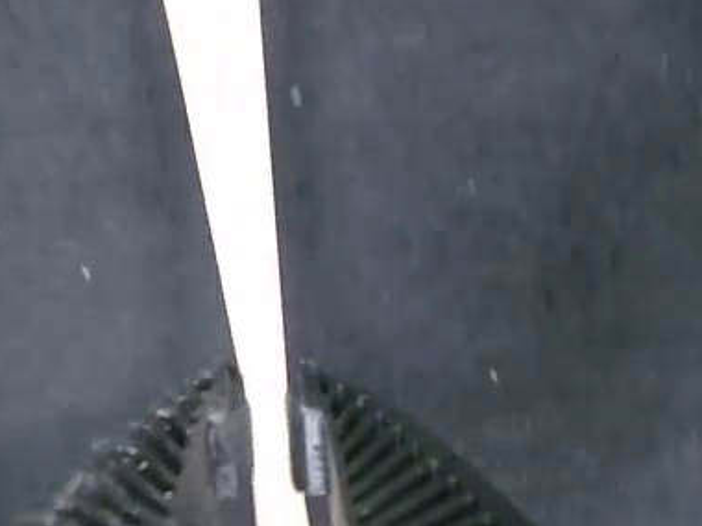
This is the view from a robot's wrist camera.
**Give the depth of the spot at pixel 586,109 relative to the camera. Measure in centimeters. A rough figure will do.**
14

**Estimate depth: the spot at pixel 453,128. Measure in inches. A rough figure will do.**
5

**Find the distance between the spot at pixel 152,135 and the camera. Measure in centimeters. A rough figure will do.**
13

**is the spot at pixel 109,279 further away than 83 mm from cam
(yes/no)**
yes

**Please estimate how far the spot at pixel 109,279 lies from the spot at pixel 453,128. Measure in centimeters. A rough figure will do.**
6

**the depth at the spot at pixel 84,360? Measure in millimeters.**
149

